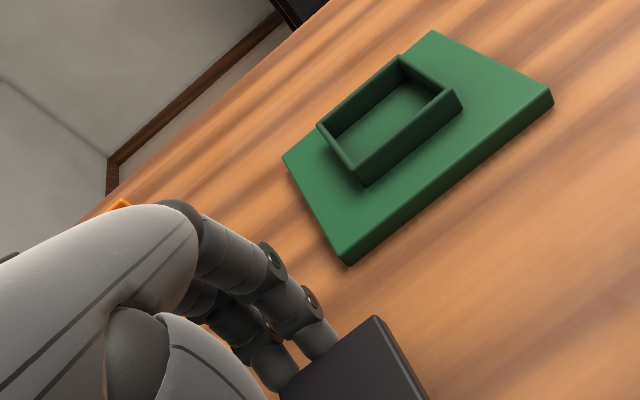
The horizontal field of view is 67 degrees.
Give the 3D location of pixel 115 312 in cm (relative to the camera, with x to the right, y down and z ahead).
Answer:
(-3.6, 2.0, 8.4)

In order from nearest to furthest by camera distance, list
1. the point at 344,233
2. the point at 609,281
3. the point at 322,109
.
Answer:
the point at 609,281 → the point at 344,233 → the point at 322,109

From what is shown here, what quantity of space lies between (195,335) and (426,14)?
323 mm

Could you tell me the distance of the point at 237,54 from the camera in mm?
2894

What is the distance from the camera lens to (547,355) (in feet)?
0.559

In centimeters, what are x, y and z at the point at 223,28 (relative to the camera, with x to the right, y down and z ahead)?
(-56.3, -100.1, 280.8)

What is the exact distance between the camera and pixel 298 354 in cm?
23.4

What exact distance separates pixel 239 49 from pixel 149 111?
66.5 centimetres

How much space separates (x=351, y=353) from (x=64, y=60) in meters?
2.940

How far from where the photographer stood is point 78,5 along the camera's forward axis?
251.1cm

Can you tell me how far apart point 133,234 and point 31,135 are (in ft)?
9.052

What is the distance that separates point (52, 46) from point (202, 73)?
796mm

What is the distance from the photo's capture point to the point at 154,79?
2834mm

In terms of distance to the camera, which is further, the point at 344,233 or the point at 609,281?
the point at 344,233

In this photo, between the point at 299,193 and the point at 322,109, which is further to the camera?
the point at 322,109

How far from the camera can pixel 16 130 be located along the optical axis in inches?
92.76

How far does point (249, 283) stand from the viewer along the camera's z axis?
16.0 cm

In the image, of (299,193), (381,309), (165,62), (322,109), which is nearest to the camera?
(381,309)

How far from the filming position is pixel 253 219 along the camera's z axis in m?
0.323

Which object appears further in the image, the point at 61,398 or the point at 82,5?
the point at 82,5

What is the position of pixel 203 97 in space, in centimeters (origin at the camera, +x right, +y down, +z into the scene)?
(-70.3, -61.8, 290.0)

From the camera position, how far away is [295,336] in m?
0.183

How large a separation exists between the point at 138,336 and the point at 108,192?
2838mm
